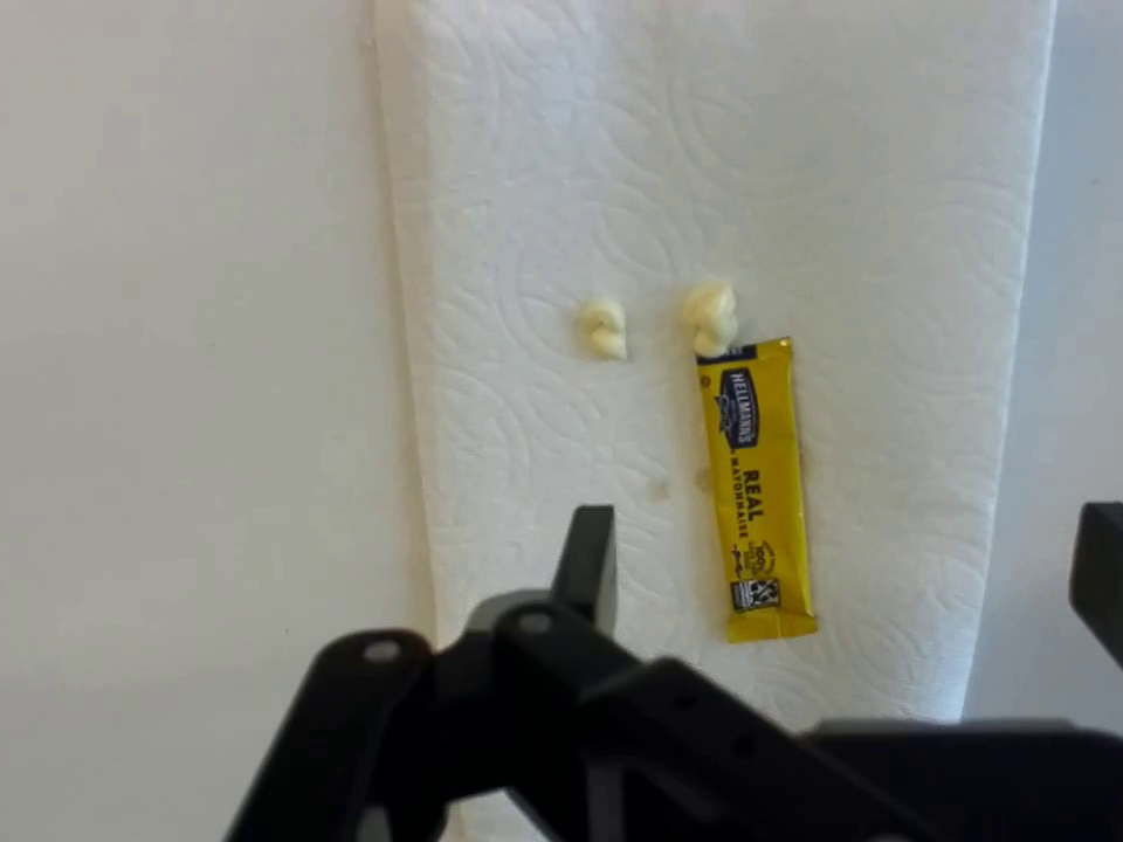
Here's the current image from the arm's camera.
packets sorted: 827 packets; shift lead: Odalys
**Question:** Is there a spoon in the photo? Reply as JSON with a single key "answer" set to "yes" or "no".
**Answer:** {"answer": "no"}

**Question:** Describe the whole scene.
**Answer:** A sheet of embossed white paper towel lies on a pale surface, holding a Hellmann's mayonnaise packet and two small creamy dollops near its top end. Black gripper parts reach into view from the bottom and the right edge.

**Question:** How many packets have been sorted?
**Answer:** 827 packets

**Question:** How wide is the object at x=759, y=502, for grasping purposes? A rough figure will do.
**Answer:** 0.03 meters.

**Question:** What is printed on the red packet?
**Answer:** The packet is actually yellow, and it's printed with "Hellmann's Real Mayonnaise".

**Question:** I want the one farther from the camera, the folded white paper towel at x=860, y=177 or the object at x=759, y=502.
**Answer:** The object at x=759, y=502.

